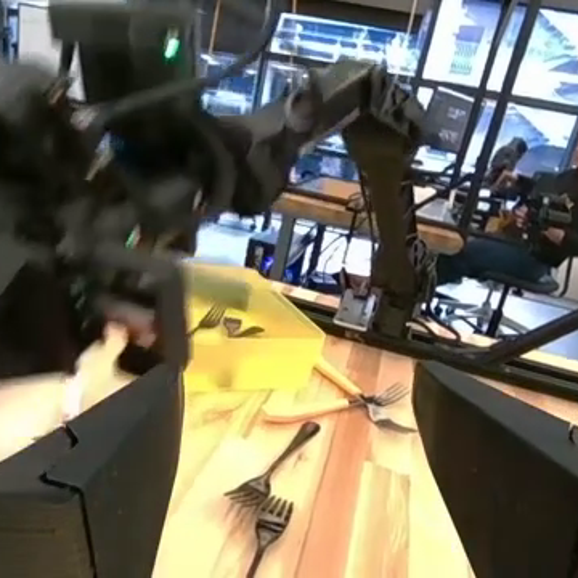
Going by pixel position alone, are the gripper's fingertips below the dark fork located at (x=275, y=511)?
no

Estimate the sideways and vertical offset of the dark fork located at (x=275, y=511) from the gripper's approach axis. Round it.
right 1cm, down 24cm

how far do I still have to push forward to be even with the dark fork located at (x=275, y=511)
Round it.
approx. 23cm

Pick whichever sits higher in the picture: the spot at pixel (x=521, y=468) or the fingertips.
the fingertips

